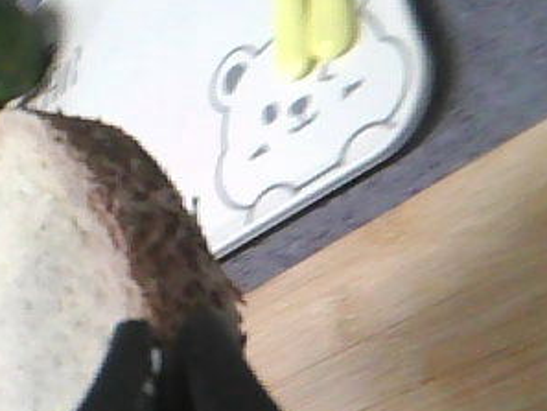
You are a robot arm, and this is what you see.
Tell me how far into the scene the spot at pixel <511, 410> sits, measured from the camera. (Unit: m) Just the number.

0.284

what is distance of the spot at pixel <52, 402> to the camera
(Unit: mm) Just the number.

145

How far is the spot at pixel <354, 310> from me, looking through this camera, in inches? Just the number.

13.2

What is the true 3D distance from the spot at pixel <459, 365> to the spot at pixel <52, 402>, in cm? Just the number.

18.1

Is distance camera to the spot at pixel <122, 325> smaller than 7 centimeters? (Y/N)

N

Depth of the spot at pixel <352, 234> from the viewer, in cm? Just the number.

34.4

